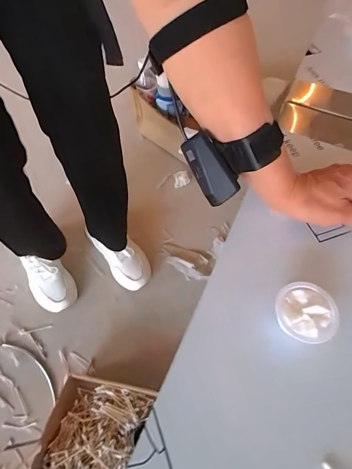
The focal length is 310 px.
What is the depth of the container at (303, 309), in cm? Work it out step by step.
Edges: (275, 314), (339, 314)
Actual span ~ 5.9 cm
Apparent span = 339 - 275 = 64 px
Depth = focal length * actual span / apparent span = 310 * 5.9 / 64 = 28.6 cm
